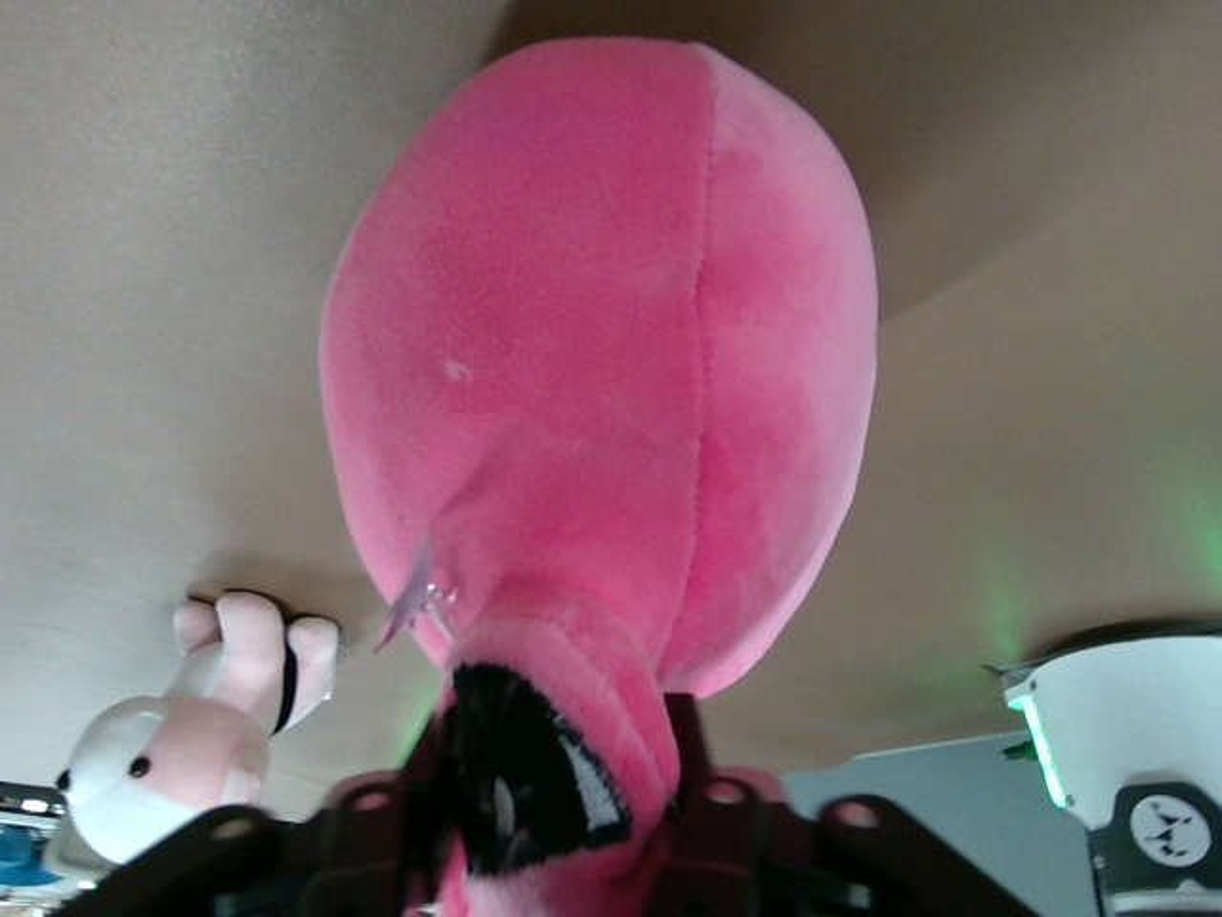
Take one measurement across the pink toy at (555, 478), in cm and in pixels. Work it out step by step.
Actual size: about 11.4 cm
Edge pixels: (338, 478), (854, 478)
Size in pixels = 854 - 338 = 516 px
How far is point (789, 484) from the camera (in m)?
0.149
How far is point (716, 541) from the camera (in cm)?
14.0
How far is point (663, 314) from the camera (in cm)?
13.4
